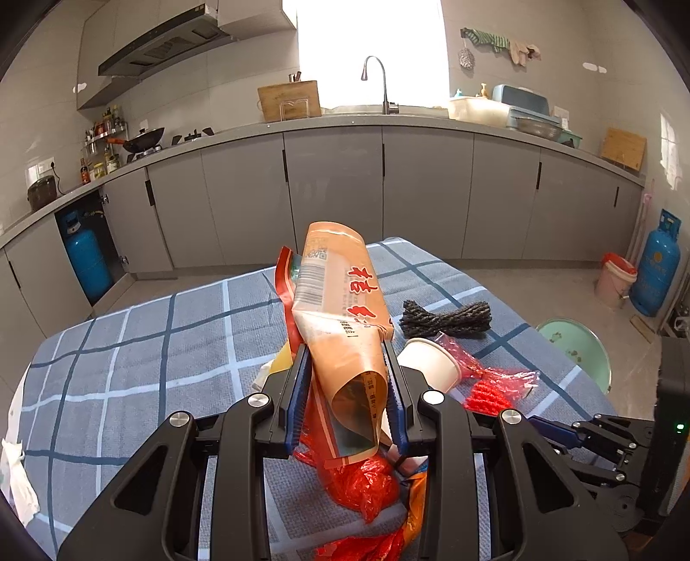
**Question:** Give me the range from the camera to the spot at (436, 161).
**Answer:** The spot at (436, 161) sits about 1044 millimetres away.

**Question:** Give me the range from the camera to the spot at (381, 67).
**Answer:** The spot at (381, 67) sits about 1137 millimetres away.

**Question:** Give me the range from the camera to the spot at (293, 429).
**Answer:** The spot at (293, 429) sits about 69 millimetres away.

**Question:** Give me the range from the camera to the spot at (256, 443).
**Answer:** The spot at (256, 443) sits about 61 millimetres away.

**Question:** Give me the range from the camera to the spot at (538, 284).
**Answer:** The spot at (538, 284) sits about 1196 millimetres away.

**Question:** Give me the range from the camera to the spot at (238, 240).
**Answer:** The spot at (238, 240) sits about 1298 millimetres away.

